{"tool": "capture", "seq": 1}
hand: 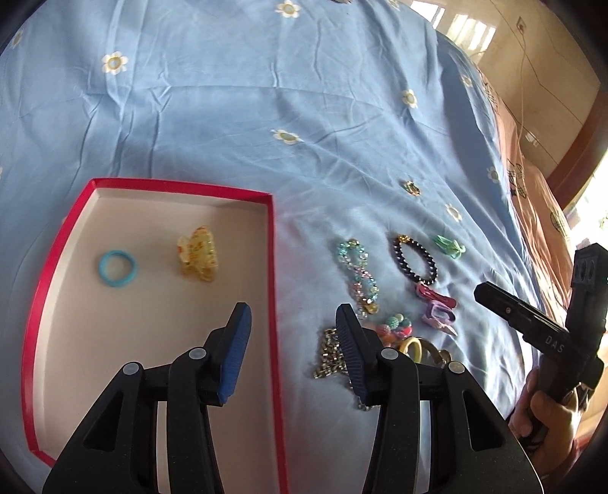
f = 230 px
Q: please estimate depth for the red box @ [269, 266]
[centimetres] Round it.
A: 20
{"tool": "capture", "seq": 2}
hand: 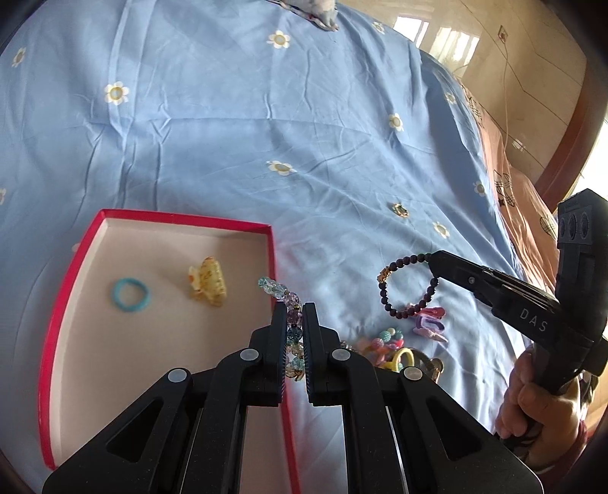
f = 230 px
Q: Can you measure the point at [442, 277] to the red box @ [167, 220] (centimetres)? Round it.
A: 27
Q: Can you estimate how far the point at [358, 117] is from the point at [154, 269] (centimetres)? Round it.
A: 48
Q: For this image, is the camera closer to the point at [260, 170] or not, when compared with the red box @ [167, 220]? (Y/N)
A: N
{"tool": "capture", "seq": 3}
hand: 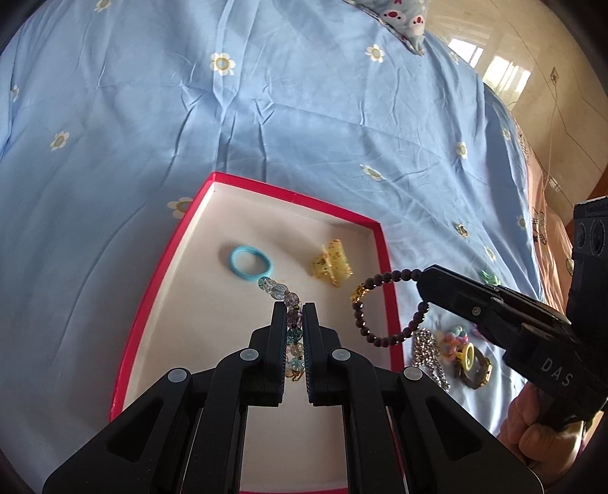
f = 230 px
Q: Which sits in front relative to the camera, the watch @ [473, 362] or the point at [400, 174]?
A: watch @ [473, 362]
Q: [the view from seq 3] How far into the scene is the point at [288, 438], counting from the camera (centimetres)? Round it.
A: 13
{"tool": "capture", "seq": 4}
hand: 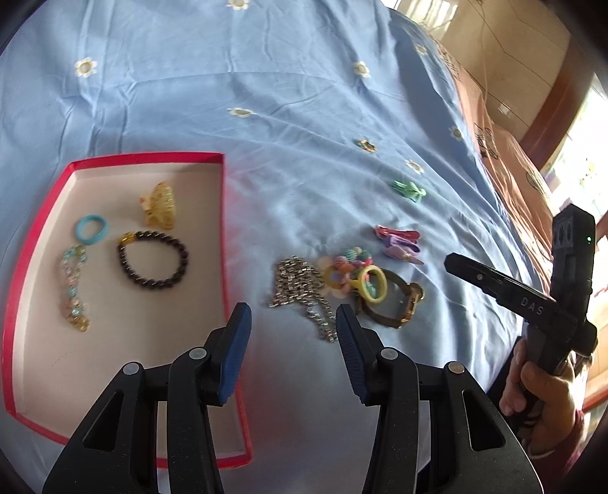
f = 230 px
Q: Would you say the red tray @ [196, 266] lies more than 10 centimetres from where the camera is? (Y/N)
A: Y
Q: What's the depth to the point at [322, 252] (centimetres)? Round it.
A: 23
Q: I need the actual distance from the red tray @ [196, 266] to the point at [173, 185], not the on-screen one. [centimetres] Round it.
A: 11
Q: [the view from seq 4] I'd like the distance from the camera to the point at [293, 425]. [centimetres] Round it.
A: 13
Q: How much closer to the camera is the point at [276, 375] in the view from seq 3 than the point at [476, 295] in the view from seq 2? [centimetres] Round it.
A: 5
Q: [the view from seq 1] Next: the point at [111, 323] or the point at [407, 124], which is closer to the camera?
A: point at [111, 323]
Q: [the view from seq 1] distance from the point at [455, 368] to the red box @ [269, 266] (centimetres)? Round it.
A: 16
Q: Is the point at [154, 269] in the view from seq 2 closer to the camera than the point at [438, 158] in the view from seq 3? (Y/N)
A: Y
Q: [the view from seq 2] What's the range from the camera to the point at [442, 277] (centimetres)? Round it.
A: 15
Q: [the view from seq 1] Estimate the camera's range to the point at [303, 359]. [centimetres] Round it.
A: 18
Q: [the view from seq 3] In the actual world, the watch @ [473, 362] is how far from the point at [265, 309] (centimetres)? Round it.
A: 28
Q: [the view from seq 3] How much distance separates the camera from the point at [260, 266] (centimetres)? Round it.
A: 22
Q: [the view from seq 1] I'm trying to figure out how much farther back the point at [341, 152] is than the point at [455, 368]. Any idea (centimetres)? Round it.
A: 28
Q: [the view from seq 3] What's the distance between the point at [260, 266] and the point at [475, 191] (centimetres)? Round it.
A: 61
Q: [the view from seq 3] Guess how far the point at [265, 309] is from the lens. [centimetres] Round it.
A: 20
